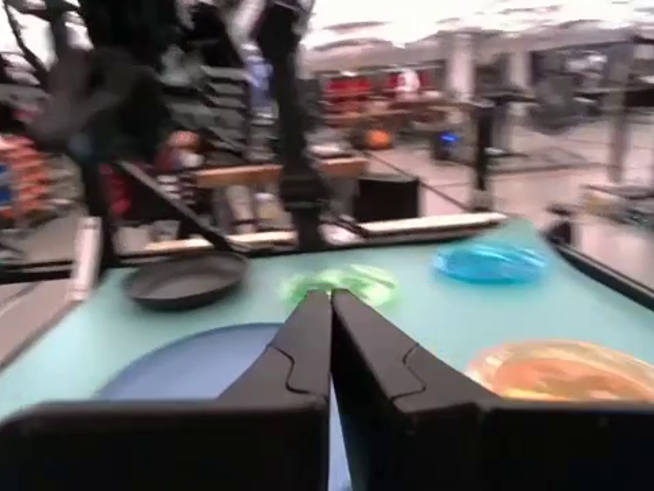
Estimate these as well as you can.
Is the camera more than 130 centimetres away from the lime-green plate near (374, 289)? Nope
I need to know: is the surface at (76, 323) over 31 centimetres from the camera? Yep
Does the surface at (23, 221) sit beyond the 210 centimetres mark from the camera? Yep
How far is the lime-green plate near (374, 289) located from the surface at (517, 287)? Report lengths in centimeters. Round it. 18
